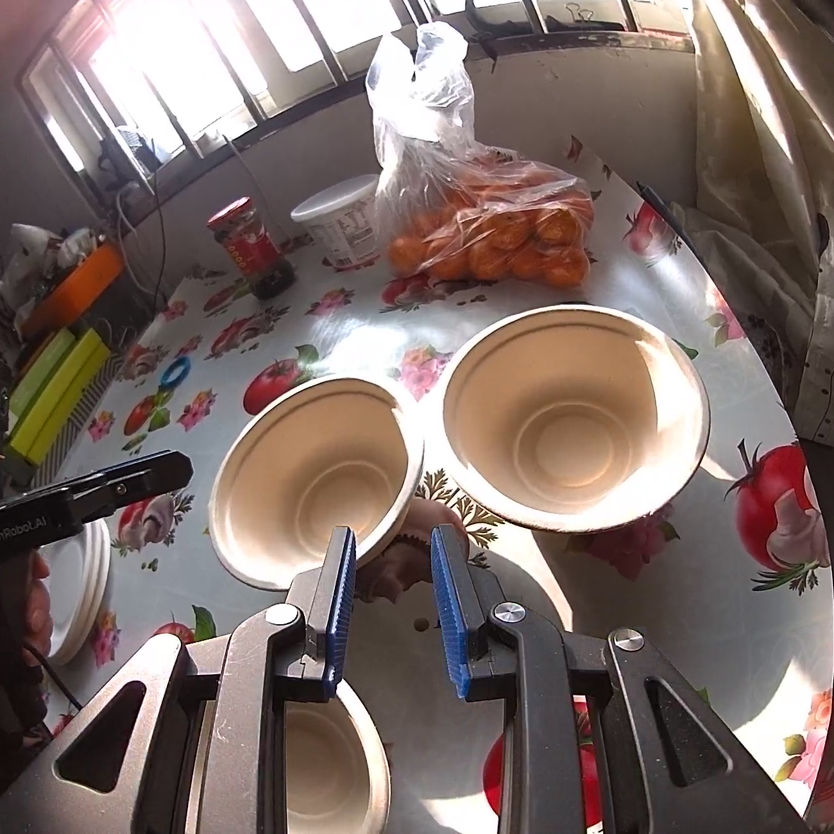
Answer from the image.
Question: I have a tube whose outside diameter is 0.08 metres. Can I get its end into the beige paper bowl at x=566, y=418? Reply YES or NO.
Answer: YES.

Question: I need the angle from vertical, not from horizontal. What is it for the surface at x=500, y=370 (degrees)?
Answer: 32

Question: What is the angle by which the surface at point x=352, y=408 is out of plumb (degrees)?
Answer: 39

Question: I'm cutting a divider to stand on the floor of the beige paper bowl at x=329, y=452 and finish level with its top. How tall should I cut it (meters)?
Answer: 0.05

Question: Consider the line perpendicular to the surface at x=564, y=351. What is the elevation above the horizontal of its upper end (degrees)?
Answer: 34

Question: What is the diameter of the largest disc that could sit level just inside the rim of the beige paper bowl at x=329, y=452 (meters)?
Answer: 0.12

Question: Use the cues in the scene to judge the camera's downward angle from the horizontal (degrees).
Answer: 46

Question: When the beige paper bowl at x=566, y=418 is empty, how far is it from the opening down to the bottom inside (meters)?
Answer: 0.05

